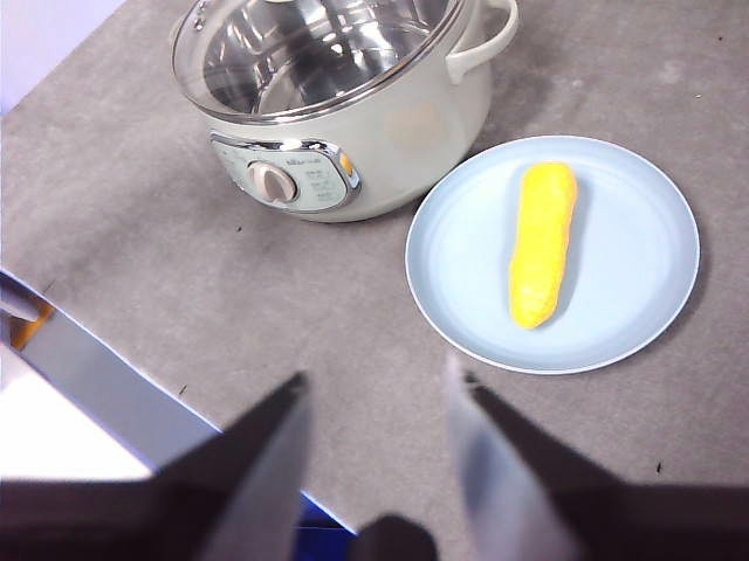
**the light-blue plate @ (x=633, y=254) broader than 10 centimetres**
Yes.

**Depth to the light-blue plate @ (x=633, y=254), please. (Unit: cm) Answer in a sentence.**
Along the camera's viewing axis, the light-blue plate @ (x=633, y=254) is 37.6 centimetres out.

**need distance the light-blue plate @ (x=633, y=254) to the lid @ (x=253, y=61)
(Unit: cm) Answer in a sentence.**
The vector from the light-blue plate @ (x=633, y=254) to the lid @ (x=253, y=61) has a length of 35.5 centimetres.

